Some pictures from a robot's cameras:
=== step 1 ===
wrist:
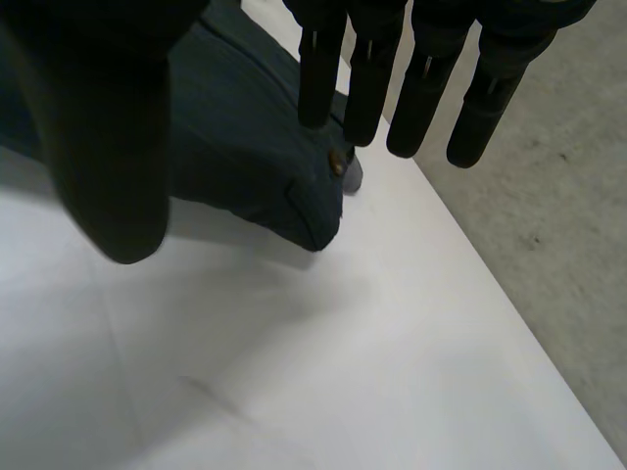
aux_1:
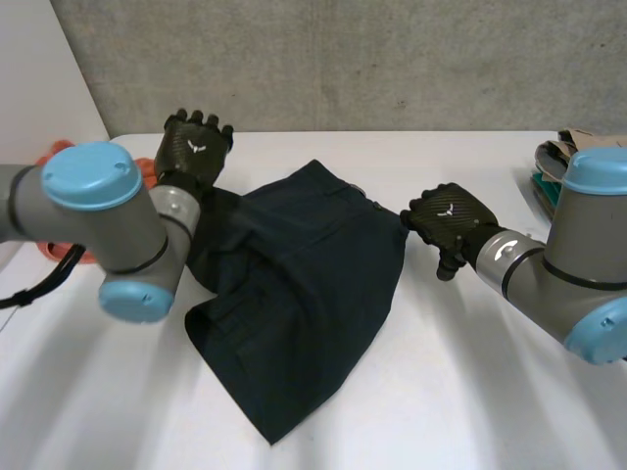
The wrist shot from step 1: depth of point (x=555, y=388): 0.474 m
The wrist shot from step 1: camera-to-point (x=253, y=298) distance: 0.225 m
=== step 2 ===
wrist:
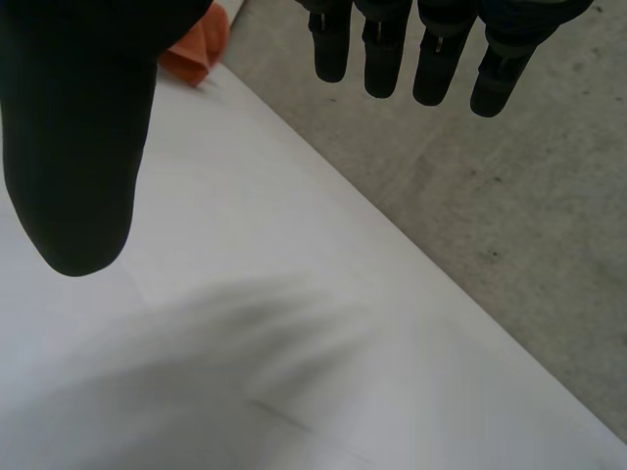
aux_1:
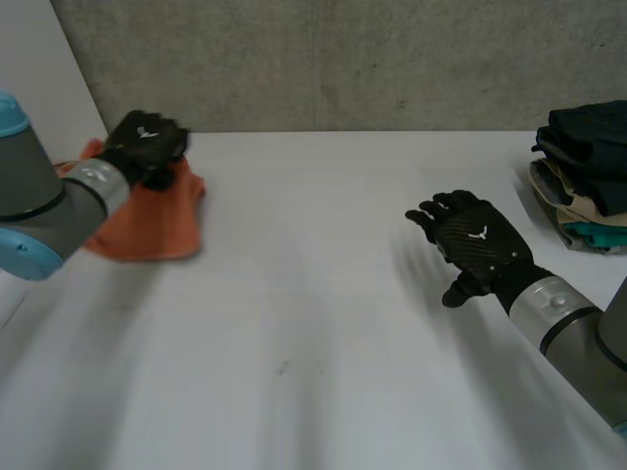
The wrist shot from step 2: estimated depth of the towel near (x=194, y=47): 0.591 m
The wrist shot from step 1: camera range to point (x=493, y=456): 0.292 m
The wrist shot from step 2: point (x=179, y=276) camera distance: 0.238 m
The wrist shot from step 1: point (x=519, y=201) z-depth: 0.554 m
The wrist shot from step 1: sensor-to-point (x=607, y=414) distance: 0.492 m
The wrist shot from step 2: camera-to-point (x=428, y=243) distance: 0.670 m
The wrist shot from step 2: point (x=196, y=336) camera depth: 0.210 m
